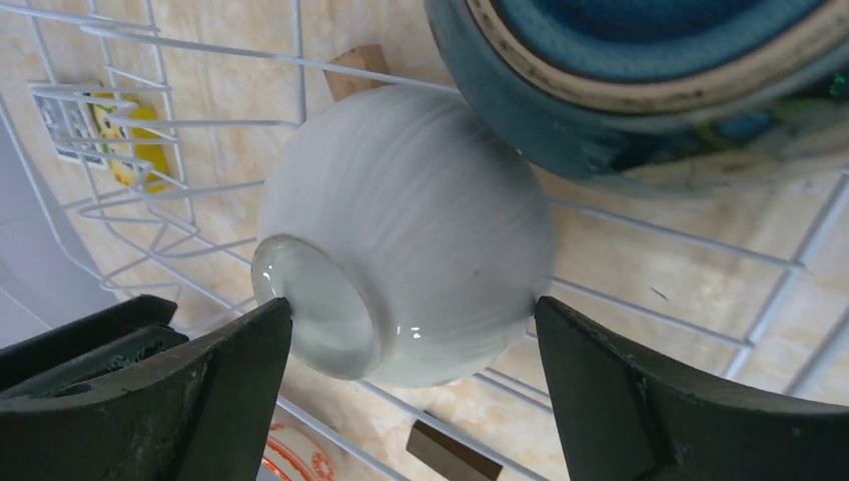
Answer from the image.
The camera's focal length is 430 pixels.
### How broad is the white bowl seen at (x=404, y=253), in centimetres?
9.7

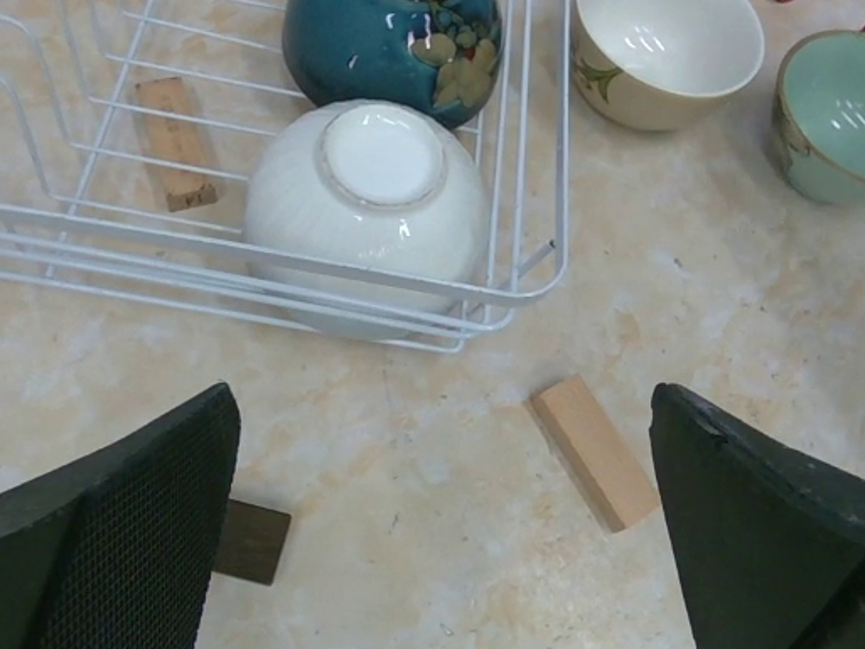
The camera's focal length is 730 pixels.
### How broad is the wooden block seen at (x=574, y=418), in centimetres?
2.8

